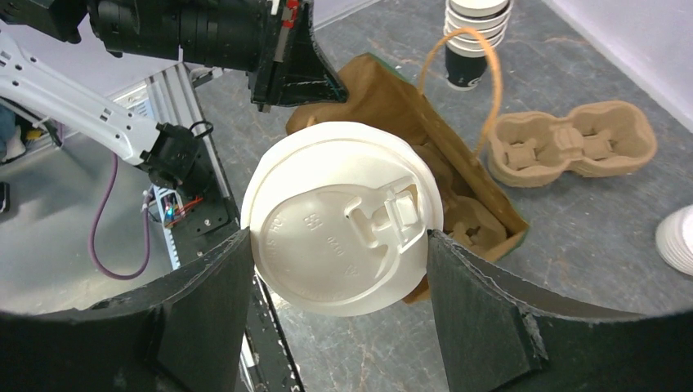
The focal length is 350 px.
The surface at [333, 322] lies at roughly 51 cm from the camera.
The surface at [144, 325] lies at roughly 6 cm from the camera.
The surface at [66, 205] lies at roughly 66 cm from the camera.
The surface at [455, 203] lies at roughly 52 cm from the camera.
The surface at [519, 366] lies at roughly 7 cm from the camera.
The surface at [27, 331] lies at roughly 4 cm from the camera.
